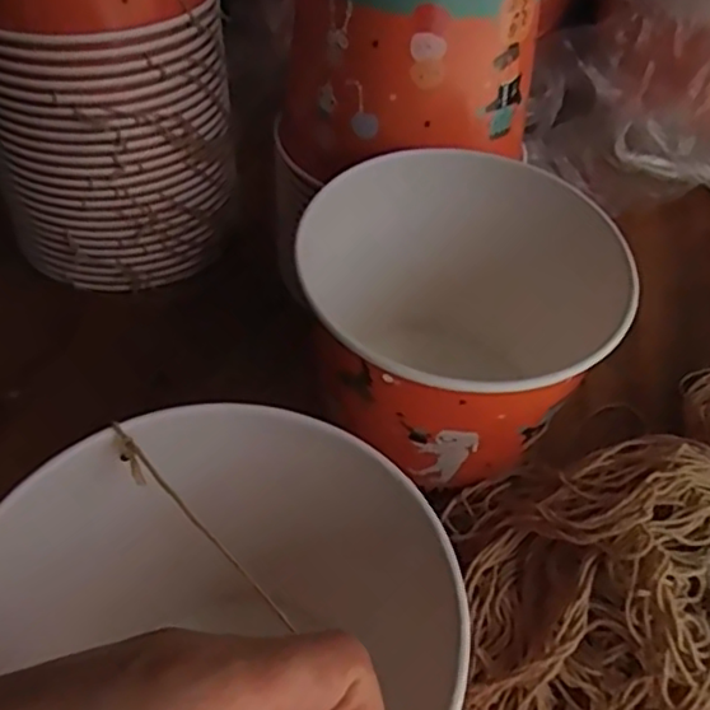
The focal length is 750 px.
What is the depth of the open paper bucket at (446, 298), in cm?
38.8
